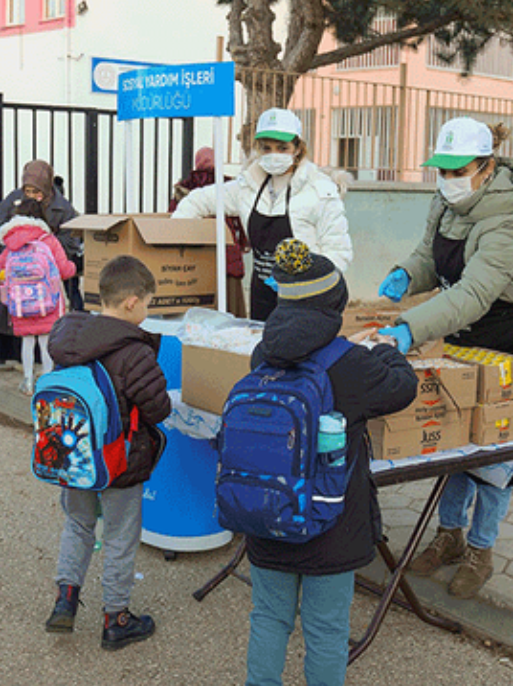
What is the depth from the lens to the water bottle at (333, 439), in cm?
293.4
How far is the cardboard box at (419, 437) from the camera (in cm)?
373.2
